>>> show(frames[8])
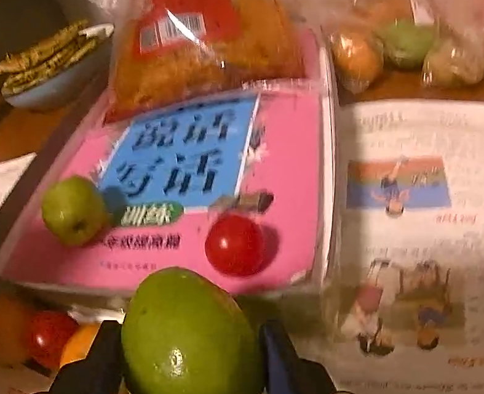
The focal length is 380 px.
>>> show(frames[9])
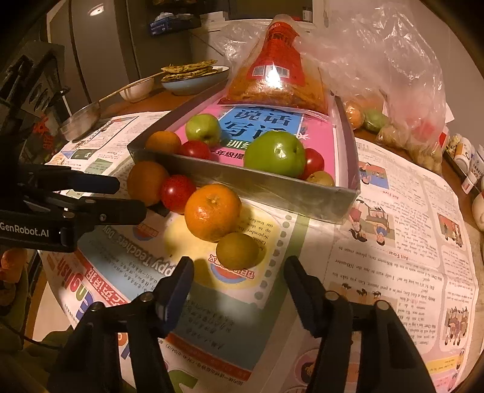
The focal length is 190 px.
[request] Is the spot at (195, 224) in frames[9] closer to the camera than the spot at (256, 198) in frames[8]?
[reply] yes
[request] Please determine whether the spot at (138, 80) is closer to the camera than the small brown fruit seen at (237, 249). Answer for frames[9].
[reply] no
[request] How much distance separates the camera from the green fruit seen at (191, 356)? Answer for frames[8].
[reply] 9 cm
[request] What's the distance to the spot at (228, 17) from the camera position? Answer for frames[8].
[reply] 28 cm
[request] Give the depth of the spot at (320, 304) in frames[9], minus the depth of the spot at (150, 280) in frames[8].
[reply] -5 cm
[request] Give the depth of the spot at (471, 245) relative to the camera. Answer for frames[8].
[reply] 16 cm
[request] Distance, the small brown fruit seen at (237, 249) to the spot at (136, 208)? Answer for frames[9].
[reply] 8 cm
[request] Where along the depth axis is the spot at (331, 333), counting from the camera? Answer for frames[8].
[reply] 16 cm
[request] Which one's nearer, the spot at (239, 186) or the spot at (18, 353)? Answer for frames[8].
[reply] the spot at (18, 353)
